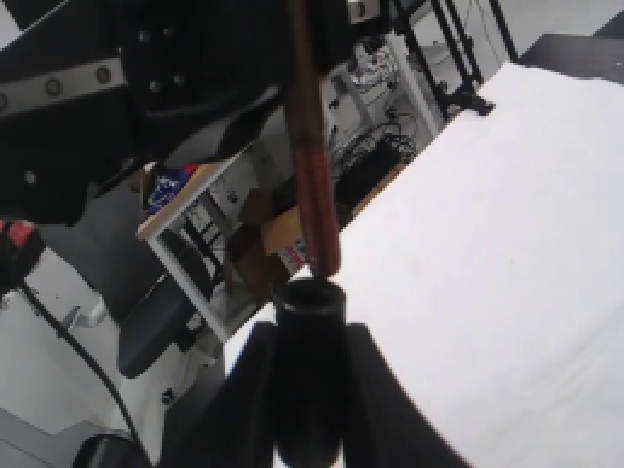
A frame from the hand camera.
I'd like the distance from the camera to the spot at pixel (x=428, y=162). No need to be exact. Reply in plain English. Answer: Somewhere near 25 inches.
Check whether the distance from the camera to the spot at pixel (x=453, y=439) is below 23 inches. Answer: Yes.
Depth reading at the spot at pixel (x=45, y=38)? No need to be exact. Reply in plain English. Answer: It's about 6 inches away.
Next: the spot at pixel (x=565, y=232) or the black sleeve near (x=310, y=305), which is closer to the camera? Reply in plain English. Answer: Closer: the black sleeve near (x=310, y=305)
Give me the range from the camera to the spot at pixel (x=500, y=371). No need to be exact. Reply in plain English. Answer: 14 inches.
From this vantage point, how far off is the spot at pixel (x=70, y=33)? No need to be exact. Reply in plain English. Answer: 6 inches.
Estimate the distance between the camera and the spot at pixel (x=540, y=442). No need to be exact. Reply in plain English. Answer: Estimated at 12 inches.
